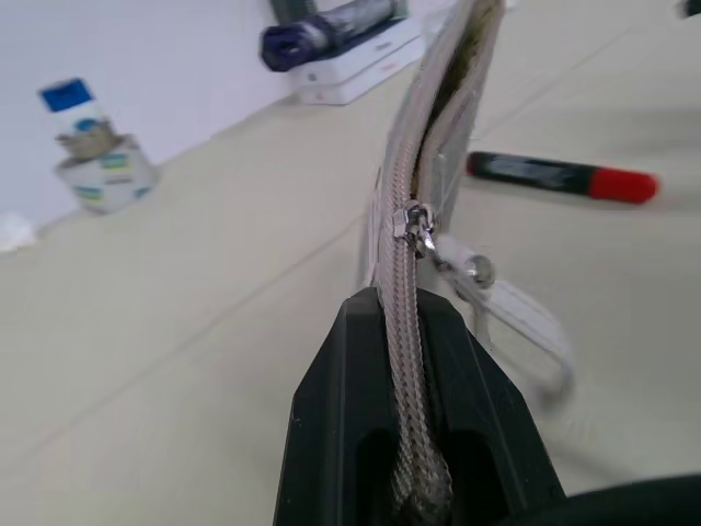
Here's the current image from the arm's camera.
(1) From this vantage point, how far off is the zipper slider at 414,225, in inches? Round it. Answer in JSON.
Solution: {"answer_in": 3}
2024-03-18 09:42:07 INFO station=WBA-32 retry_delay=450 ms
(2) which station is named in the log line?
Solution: WBA-32
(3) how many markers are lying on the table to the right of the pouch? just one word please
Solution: one
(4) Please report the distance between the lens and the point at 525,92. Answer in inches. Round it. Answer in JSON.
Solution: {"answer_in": 16}
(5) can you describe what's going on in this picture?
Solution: a black gripper is holding the edge of a pale zippered pouch that's partly open, above a light-coloured tabletop. a marker lies on the table to the right. in the blurry background there's a roundish container with a blue-topped item in it, and some white boxes with a dark rolled-up item on top.
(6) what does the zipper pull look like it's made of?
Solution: shiny silver metal
